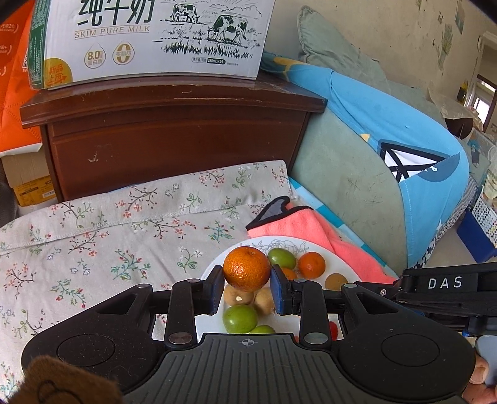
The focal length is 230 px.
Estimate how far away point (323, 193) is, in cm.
44.7
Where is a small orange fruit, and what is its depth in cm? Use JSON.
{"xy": [245, 267], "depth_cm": 13.9}
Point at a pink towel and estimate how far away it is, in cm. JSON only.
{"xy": [301, 222], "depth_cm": 31.6}
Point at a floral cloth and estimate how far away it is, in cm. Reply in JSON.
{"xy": [68, 255], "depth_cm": 22.3}
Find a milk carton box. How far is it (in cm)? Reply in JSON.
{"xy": [228, 51], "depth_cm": 29.8}
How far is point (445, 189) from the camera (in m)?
0.239
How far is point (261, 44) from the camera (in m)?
0.314
